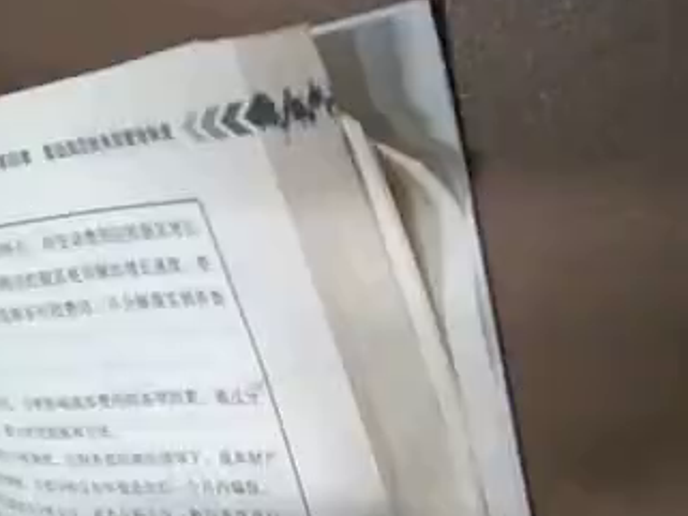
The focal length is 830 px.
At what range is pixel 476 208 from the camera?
122 millimetres

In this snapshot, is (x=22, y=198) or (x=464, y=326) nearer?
(x=464, y=326)

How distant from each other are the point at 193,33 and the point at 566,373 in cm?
9.0

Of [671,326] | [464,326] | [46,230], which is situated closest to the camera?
[671,326]

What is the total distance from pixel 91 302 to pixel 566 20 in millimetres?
110

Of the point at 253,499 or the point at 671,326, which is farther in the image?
the point at 253,499

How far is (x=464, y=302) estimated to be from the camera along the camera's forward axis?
125mm

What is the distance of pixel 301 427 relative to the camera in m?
0.152

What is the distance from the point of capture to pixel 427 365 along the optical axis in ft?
0.429

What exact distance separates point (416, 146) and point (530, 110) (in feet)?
0.060

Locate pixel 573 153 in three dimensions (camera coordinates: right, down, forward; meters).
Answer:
(0.031, -0.014, 0.109)

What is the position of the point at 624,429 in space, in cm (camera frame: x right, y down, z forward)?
(4.1, 2.5, 11.6)

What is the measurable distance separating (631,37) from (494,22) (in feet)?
0.065

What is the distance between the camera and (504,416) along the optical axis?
12.8 cm

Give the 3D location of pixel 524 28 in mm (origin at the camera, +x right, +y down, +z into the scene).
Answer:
(24, -30, 109)

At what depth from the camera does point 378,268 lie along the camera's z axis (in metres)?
0.131

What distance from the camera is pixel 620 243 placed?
0.108 metres

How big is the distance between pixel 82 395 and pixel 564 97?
4.87 inches

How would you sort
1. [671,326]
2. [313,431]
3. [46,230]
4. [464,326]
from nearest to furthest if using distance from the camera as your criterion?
[671,326] < [464,326] < [313,431] < [46,230]

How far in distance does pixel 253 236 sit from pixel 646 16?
0.242 ft

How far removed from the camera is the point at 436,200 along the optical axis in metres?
0.123

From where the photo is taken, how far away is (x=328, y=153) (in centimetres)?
13.1

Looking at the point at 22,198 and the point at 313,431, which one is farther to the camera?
the point at 22,198
